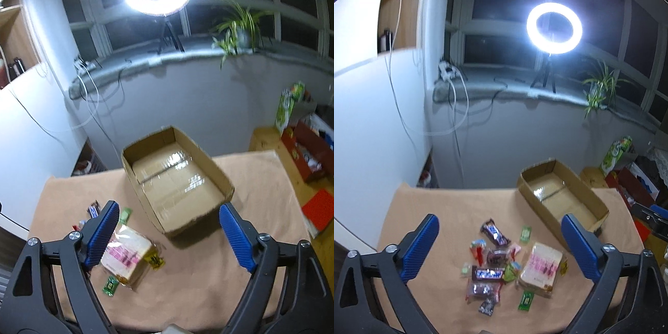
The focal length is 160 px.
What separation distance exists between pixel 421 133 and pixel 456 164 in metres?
0.32

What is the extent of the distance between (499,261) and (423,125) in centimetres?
64.0

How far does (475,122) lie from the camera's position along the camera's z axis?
740mm

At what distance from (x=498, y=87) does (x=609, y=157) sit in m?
0.83

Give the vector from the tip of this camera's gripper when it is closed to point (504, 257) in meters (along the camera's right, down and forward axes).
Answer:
(0.009, 0.159, 0.174)

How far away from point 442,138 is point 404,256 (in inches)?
31.15

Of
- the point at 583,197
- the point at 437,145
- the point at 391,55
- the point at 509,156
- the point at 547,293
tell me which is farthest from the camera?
the point at 509,156

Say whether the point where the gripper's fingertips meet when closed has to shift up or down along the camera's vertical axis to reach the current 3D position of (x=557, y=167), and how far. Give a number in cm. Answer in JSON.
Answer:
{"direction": "up", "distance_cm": 3.5}

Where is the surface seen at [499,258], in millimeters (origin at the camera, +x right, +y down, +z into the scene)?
(-2, 195, 299)

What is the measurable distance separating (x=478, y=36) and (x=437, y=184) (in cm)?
125.4

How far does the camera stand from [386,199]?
36.2 cm

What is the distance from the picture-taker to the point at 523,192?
447 mm

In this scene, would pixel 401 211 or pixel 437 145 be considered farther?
pixel 437 145

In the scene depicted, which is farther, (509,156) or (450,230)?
(509,156)

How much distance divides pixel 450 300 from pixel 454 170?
78.0cm

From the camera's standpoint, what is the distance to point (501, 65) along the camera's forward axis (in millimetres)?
1201

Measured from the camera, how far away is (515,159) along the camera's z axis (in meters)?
0.91

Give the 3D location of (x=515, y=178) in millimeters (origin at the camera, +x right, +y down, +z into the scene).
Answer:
(91, 76, 1021)

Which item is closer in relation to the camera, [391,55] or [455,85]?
[391,55]

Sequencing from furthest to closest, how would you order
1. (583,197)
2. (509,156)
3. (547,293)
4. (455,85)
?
1. (509,156)
2. (455,85)
3. (583,197)
4. (547,293)

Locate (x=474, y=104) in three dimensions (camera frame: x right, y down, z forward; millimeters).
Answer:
(-119, -282, 672)

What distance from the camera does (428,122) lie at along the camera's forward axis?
70.0 centimetres

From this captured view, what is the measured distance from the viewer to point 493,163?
92.1 cm

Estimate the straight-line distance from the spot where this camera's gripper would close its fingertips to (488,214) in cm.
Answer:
29.5

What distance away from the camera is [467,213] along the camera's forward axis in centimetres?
40.4

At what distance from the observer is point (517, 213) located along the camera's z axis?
0.42 meters

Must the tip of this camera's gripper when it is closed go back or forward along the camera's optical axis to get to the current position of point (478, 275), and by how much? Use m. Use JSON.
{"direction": "forward", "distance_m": 0.144}
